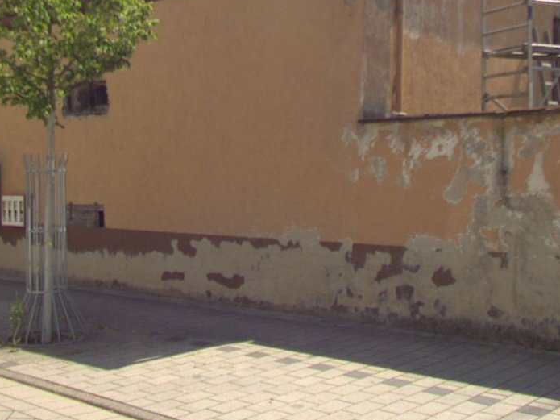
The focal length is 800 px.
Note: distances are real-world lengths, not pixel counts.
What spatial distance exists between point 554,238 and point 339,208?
2331mm

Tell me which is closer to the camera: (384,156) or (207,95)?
(384,156)

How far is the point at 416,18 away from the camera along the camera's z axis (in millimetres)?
9439

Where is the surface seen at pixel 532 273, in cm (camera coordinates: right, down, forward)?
(228, 56, 751)

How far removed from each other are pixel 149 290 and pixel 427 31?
16.0ft

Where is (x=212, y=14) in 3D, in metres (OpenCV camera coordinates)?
(-0.86, -2.39, 9.99)

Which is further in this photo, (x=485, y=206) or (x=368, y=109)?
(x=368, y=109)

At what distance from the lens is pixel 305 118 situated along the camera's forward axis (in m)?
9.11

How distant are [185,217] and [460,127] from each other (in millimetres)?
3954

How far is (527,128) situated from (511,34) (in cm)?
415

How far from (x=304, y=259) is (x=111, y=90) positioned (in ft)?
13.4

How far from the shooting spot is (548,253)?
24.3ft

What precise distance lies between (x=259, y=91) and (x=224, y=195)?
1328mm

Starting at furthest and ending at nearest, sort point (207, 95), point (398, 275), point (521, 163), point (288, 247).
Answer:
point (207, 95), point (288, 247), point (398, 275), point (521, 163)

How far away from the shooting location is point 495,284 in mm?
7696

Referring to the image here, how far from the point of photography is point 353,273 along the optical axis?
28.9ft

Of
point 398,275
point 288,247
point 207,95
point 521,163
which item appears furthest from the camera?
point 207,95

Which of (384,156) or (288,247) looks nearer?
(384,156)

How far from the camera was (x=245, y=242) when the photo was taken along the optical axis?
968 cm

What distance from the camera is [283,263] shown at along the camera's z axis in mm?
9406

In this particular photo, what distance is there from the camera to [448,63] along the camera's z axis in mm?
9975

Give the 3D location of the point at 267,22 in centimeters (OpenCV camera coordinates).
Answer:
(-15, -217, 947)

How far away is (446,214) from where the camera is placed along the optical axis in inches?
316
